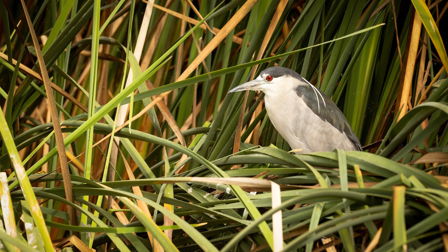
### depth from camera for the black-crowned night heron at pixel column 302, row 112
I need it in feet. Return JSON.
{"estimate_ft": 4.6}

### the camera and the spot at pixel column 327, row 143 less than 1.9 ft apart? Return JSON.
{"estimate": false}

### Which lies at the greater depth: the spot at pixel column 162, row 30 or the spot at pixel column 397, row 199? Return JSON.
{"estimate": "spot at pixel column 162, row 30"}

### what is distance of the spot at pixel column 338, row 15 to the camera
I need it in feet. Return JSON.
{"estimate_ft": 3.8}

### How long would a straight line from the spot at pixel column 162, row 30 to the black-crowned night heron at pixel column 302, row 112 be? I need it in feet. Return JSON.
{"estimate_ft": 1.3}

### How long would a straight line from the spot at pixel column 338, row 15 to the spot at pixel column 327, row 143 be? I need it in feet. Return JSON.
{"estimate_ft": 1.1}

